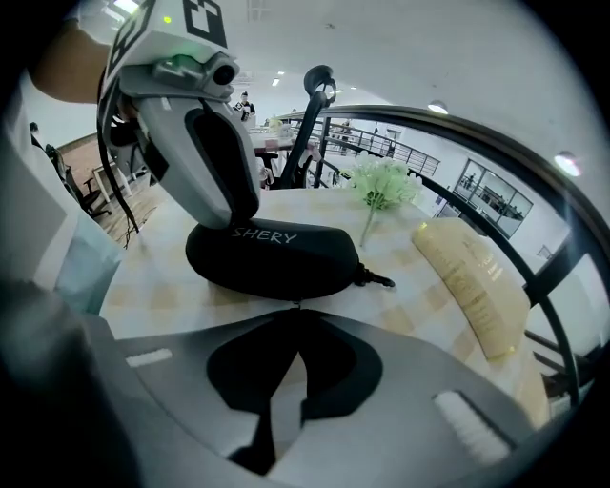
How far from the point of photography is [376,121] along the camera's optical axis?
1.700ft

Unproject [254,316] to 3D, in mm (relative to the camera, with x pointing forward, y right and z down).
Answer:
(108, -40, 64)

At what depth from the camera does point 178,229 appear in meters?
0.172

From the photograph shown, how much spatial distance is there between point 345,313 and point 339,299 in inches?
0.54

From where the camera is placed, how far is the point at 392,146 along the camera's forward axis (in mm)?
3927

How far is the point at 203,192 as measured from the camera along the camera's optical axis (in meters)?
0.070

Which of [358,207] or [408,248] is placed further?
[358,207]

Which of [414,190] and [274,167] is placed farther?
[274,167]

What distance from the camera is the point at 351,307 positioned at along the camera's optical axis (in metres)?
0.122

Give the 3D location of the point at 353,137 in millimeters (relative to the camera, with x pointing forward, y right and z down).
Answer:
(3810, 1567, -3157)

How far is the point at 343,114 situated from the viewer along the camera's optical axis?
66.9 centimetres

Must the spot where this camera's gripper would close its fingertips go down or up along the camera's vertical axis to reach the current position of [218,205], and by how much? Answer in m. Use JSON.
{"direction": "up", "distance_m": 0.073}

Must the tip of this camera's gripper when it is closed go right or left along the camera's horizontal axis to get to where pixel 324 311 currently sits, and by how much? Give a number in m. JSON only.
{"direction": "right", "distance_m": 0.026}

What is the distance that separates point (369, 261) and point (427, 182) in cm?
46.2

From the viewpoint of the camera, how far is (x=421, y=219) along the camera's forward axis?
264 millimetres

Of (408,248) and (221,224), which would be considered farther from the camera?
(408,248)

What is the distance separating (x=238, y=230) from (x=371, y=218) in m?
0.203

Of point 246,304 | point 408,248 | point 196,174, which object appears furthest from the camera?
point 408,248

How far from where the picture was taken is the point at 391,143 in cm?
388.8

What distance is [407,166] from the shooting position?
0.867ft

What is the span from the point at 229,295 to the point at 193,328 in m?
0.041

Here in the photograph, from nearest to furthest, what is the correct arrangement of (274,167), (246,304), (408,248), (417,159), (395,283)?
(246,304) → (395,283) → (408,248) → (274,167) → (417,159)

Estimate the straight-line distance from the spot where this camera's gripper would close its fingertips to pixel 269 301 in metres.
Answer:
0.026

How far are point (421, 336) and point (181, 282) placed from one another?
9.52 inches

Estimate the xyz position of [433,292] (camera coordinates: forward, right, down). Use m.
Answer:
(0.136, 0.161, 0.065)

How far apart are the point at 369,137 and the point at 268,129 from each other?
3.962 meters

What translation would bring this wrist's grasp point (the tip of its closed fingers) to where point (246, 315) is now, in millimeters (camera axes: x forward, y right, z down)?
(1, -40, 10)
